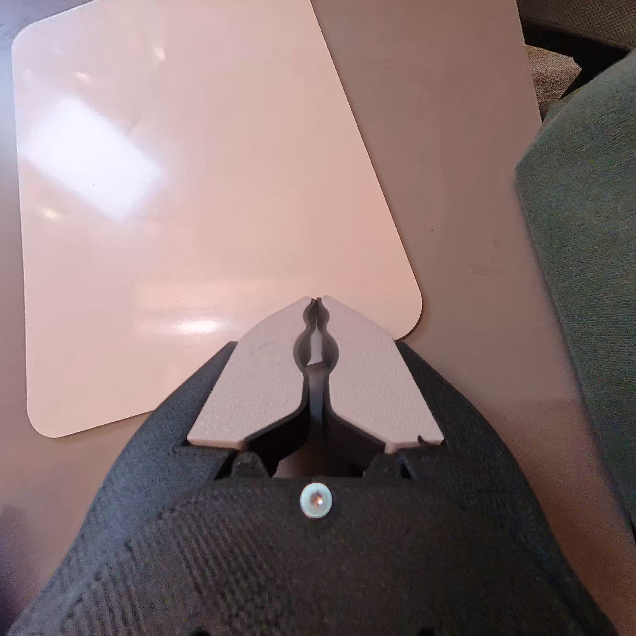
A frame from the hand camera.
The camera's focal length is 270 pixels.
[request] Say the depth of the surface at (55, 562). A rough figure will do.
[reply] 14 centimetres
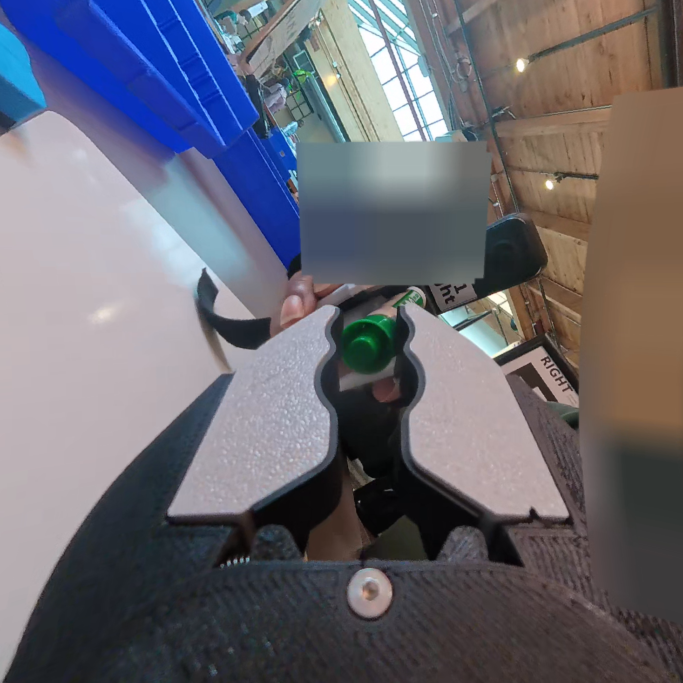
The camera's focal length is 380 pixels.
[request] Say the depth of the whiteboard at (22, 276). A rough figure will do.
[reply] 16 centimetres
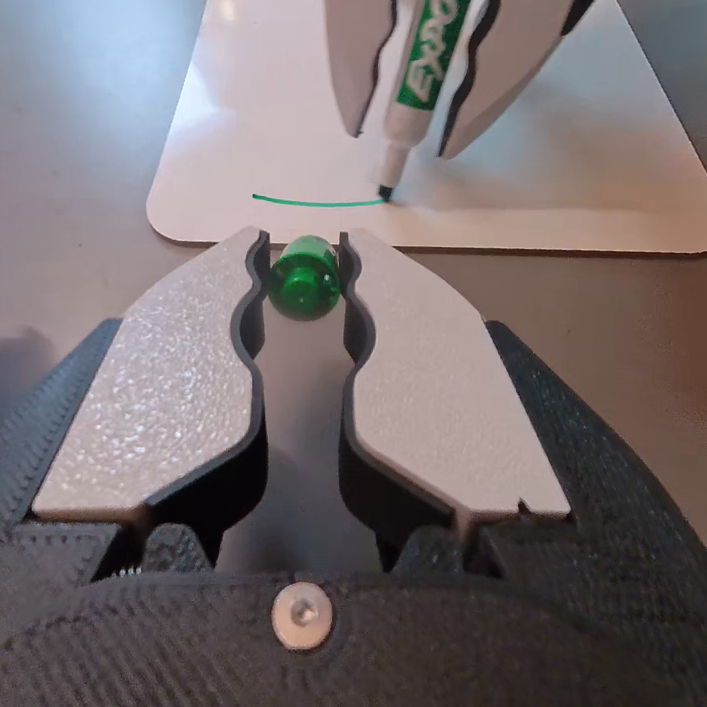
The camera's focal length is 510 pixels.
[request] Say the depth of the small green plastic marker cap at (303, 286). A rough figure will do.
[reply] 12 centimetres
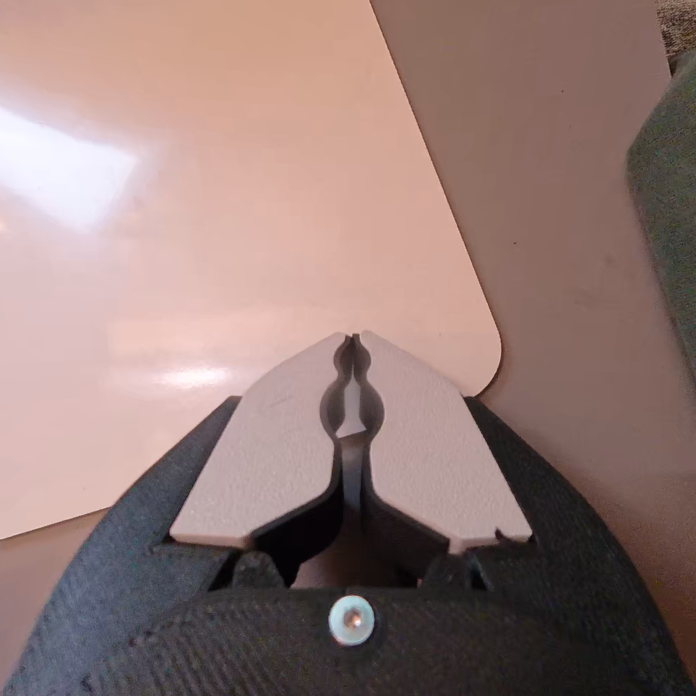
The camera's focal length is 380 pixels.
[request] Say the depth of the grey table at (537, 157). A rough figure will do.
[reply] 16 centimetres
